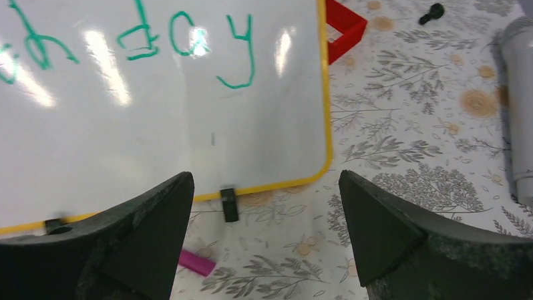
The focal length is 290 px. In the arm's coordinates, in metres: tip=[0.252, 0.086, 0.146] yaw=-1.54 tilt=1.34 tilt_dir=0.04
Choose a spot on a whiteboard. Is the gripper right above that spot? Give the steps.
Whiteboard: at (153, 77)
Where the gripper would land: (269, 228)
Gap right in the picture ≈ -0.090 m
Gap up in the picture ≈ 0.097 m
Picture right, in the arm's axes = (cos(yaw), sin(yaw)) = (cos(-1.54), sin(-1.54)) = (0.031, -1.000)
Picture up, in the arm's axes = (-sin(yaw), cos(yaw)) = (1.000, 0.031)
Move = gap right × picture right + gap up × picture up = -0.090 × (0.031, -1.000) + 0.097 × (1.000, 0.031) = (0.094, 0.093) m
Goal = tip + move = (0.252, 0.086) + (0.094, 0.093) = (0.346, 0.179) m
Distance to move = √(0.094² + 0.093²) = 0.132 m
Lined up (within 0.02 m)? 0.132 ≥ 0.02, so no
